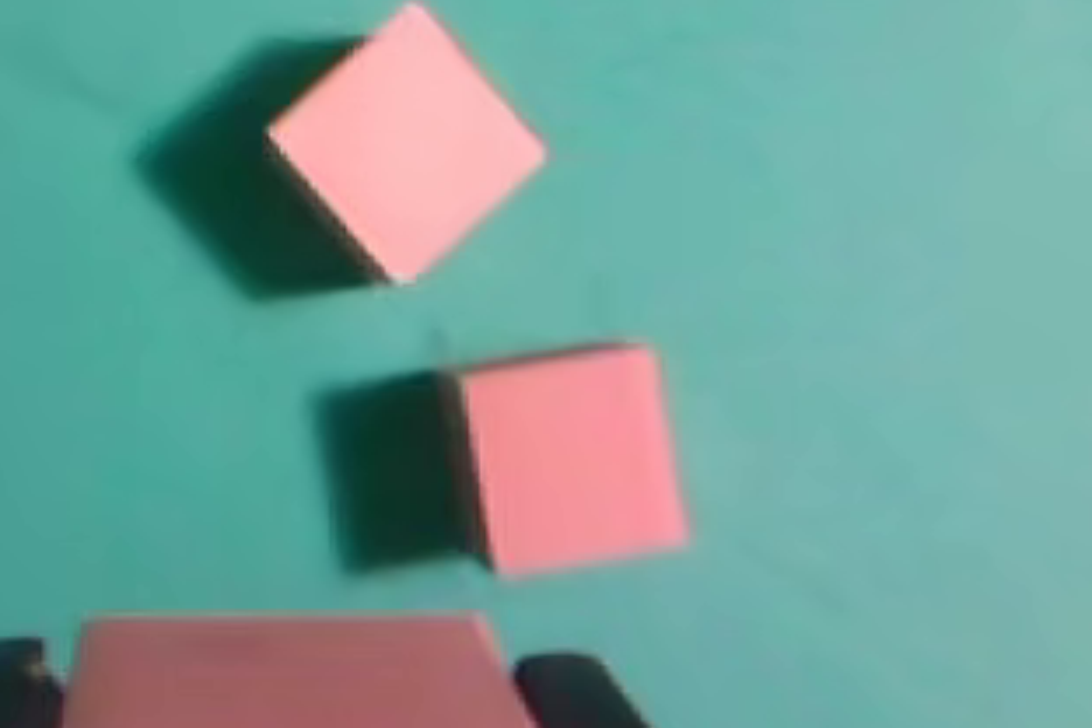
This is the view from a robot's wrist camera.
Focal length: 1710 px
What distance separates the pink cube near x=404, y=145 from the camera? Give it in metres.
0.259
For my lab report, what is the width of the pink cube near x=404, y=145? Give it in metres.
0.031
